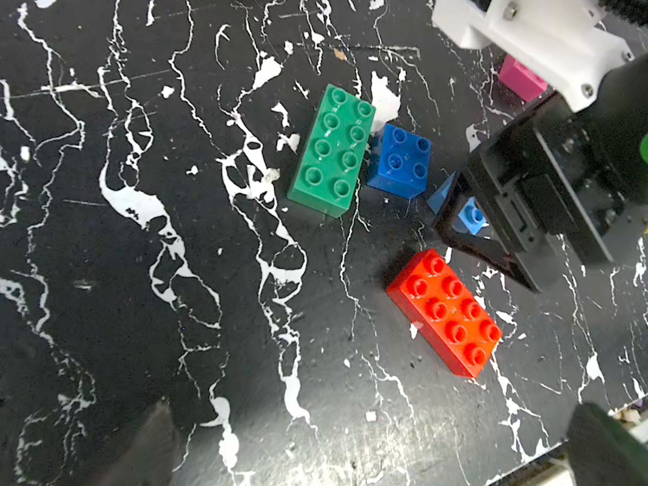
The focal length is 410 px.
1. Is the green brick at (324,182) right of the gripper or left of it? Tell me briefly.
The green brick at (324,182)? left.
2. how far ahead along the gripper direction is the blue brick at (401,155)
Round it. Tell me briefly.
16 cm.
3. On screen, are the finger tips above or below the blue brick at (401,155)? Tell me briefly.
The finger tips appear below the blue brick at (401,155) in the shot.
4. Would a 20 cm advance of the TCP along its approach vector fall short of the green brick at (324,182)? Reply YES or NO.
NO
